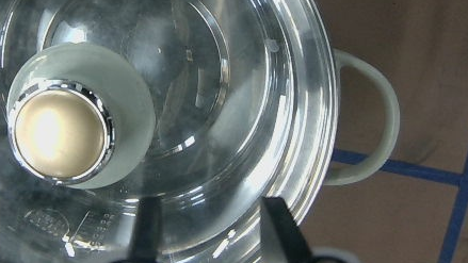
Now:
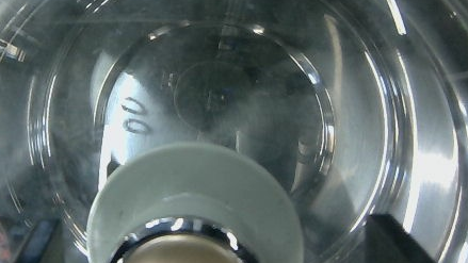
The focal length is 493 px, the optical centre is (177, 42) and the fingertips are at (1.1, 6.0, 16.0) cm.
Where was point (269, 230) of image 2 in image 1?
[129, 102]
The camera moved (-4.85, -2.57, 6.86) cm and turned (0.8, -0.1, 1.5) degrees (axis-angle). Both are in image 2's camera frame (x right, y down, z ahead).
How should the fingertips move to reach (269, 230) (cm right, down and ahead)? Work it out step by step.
Same point in image 1: (129, 102)
Lens distortion: small
Corrected for the turn = (129, 102) rotated by (-0.8, 0.1, -1.5) degrees = (131, 110)
Shift in x = 131 - 269 = -138 px
Pixels from centre = 131 - 177 = -46 px
Depth = (focal length × move right - pixels from centre × move ahead) / shift = (493 × (-4.85) - (-46) × 6.86) / (-138) = (-2391.05 - (-315.56)) / (-138) = -2075.49 / (-138) = 15.0 cm
Right of the camera = (x - centre x) × depth / focal length = (269 - 177) × 15.0 / 493 = 2.8 cm
Down from the camera = (y - centre y) × depth / focal length = (230 - 42) × 15.0 / 493 = 5.7 cm
Offset = (right, down, depth) - fingertips = (2.8, 5.7, 15.0) - (1.1, 6.0, 16.0) = (1.7, -0.3, -1.0) cm
Between the fingers? yes
